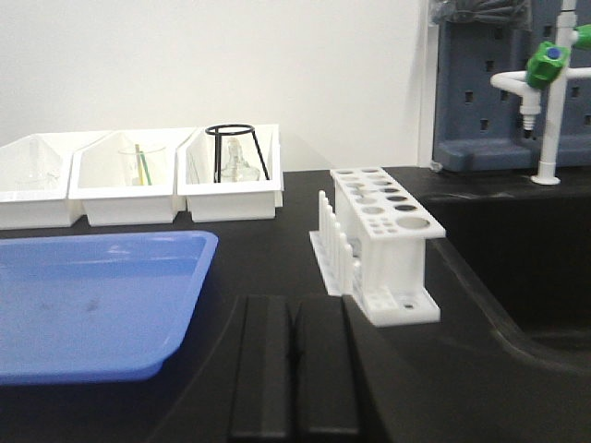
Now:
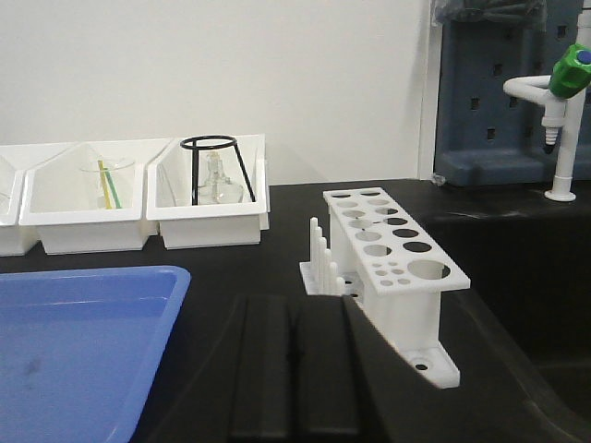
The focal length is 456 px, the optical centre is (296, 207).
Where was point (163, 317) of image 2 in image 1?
[198, 267]
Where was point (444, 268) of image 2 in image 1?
[426, 223]
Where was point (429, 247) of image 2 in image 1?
[416, 208]
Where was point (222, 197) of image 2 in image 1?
[241, 179]
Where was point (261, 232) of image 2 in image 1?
[276, 208]
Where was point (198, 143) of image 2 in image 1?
[220, 130]
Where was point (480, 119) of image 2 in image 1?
[474, 111]
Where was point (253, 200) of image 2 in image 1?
[269, 180]
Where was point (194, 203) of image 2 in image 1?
[217, 182]
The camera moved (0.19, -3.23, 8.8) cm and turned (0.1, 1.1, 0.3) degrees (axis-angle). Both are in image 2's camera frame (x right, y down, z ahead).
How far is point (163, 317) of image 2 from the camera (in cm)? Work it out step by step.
Match in image 1: (198, 267)
Lens distortion: small
With the camera's turn undone = (198, 267) rotated by (-0.1, -1.1, -0.3) degrees = (189, 269)
Shift in y = 269 - 317 = -48 px
Pixels from centre = 269 - 207 = 62 px
Depth = (focal length * move down - pixels from centre * move ahead) / shift = (456 * (-3.23) - 62 * 8.8) / (-48) = (-1472.88 - 545.6) / (-48) = -2018.48 / (-48) = 42.1 cm
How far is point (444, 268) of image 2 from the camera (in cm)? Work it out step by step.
Match in image 1: (426, 223)
Lens distortion: small
With the camera's turn undone = (426, 223) rotated by (-0.1, -1.1, -0.3) degrees = (417, 223)
Shift in y = 223 - 268 = -45 px
Pixels from centre = 223 - 207 = 16 px
Depth = (focal length * move down - pixels from centre * move ahead) / shift = (456 * (-3.23) - 16 * 8.8) / (-45) = (-1472.88 - 140.8) / (-45) = -1613.68 / (-45) = 35.9 cm
